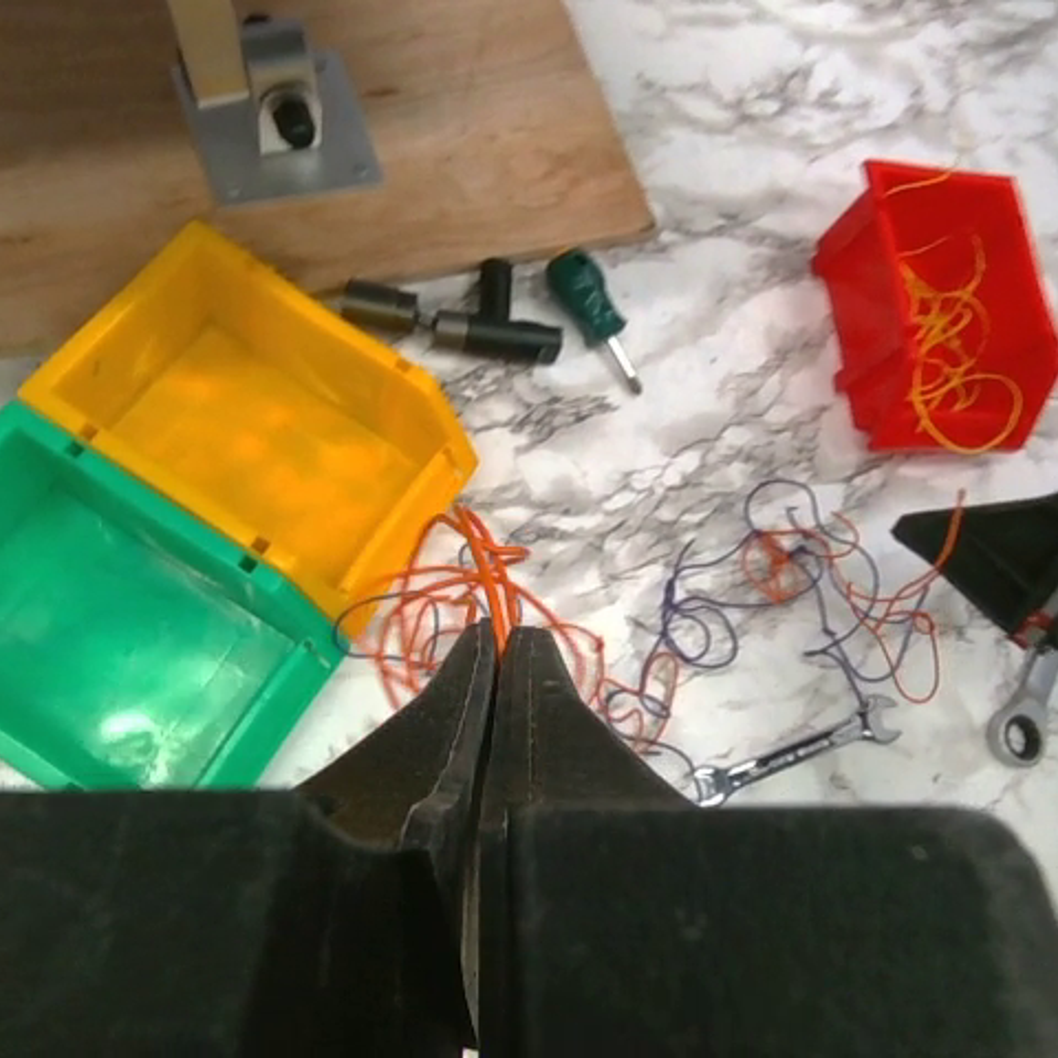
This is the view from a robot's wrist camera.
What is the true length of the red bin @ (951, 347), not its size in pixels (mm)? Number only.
187

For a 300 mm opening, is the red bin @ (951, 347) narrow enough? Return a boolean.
true

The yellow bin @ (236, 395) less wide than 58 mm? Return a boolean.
false

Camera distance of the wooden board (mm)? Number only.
463

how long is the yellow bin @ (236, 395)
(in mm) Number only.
176

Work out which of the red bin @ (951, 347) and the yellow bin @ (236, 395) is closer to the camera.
yellow bin

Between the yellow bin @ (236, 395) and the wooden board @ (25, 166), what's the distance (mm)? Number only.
168

